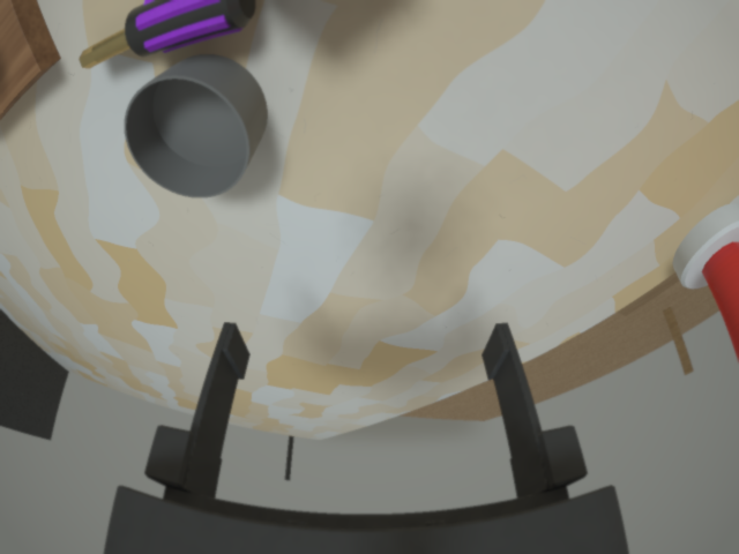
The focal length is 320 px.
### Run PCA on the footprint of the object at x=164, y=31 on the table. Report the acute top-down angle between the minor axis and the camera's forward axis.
approximately 2°

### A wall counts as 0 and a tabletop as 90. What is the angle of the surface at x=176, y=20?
approximately 83°

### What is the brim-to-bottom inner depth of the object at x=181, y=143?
approximately 2.2 cm

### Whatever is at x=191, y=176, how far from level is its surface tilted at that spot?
approximately 89°

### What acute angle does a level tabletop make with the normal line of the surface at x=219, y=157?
approximately 90°

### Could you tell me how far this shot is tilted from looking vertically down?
approximately 54°

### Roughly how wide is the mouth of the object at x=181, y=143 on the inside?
approximately 5.6 cm

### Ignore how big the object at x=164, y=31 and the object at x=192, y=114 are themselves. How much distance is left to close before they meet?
approximately 0.6 cm

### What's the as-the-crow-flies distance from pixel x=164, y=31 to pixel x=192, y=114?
approximately 4.6 cm

